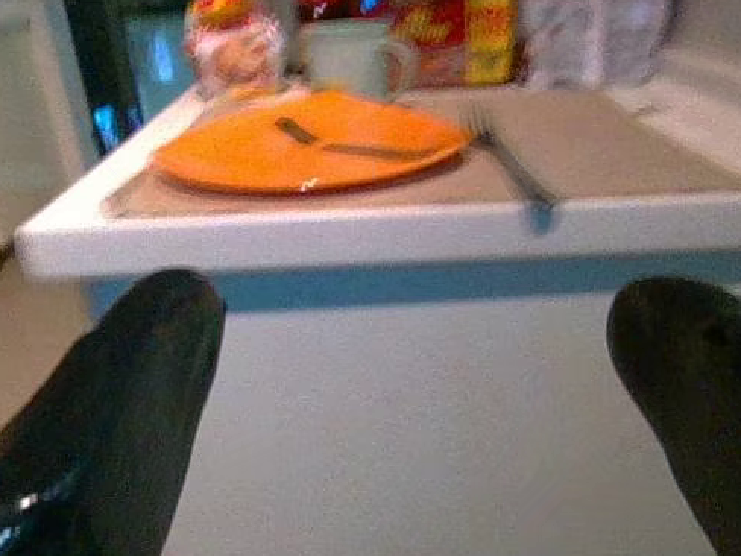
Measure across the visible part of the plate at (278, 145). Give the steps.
Real size ≈ 23.5 cm
Endpoints: (152, 160), (458, 126)
Size in the image = √((458 - 152)² + (160 - 126)²) = 308 px
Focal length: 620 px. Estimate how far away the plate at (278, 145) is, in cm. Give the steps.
Distance from the camera = focal length · real size / size in the image = 620 · 23.5 / 308 = 47.3 cm
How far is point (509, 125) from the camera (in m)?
0.544
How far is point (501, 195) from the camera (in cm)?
38.9
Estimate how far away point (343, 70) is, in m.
0.576
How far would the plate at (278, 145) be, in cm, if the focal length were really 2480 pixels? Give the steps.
Distance from the camera = focal length · real size / size in the image = 2480 · 23.5 / 308 = 189.2 cm
